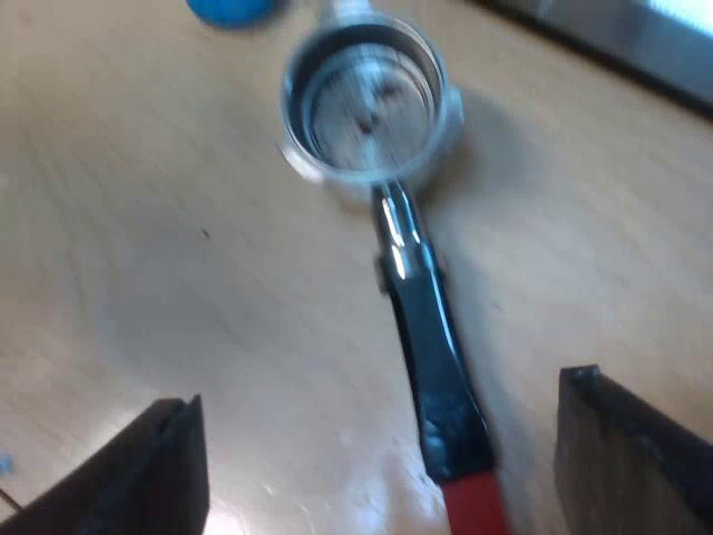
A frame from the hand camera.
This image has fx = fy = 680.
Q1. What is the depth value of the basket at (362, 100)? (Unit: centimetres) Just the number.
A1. 24.5

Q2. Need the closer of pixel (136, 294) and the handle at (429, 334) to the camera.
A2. handle at (429, 334)

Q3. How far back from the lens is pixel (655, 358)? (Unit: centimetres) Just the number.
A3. 24.4

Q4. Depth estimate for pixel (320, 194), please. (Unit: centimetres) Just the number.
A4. 27.0

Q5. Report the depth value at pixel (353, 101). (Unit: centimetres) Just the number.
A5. 24.5

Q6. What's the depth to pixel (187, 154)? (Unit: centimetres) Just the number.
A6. 27.9

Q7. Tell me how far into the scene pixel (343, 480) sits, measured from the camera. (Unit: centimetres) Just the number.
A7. 24.8

